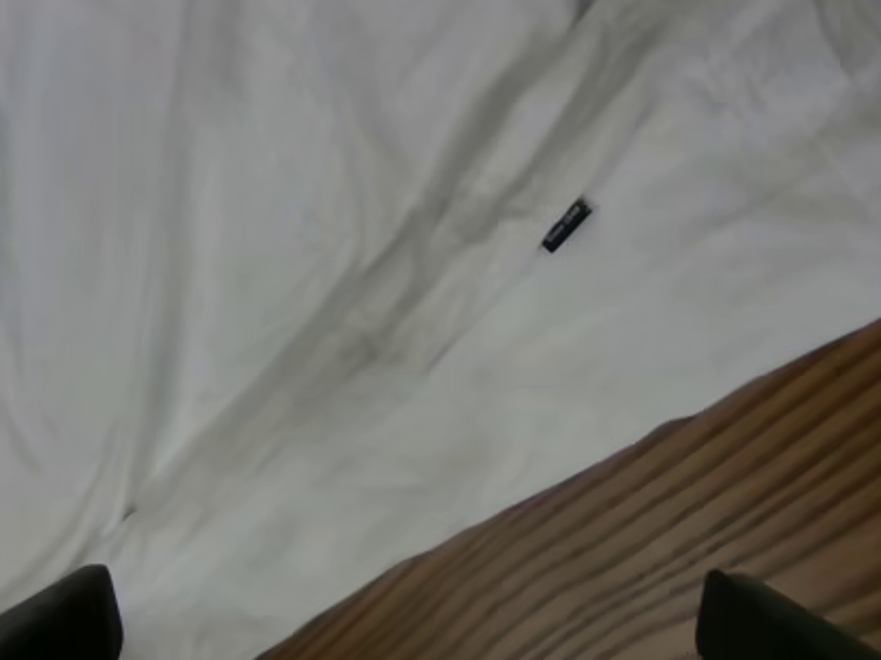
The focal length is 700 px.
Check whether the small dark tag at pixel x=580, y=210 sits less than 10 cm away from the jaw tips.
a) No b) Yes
a)
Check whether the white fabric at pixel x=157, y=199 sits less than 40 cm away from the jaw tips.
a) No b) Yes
b)
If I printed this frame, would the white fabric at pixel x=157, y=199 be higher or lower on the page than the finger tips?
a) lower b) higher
b)
